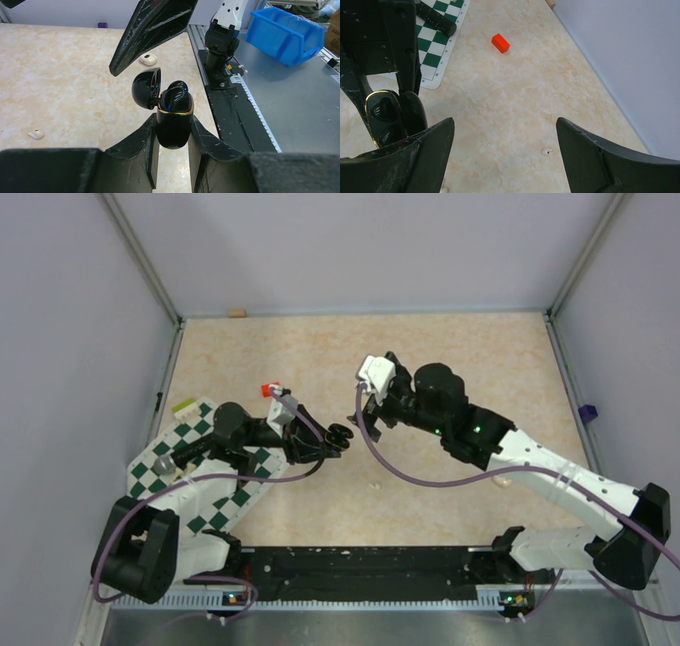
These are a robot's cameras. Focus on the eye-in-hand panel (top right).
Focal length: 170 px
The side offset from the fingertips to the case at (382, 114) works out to 0.092 meters to the left.
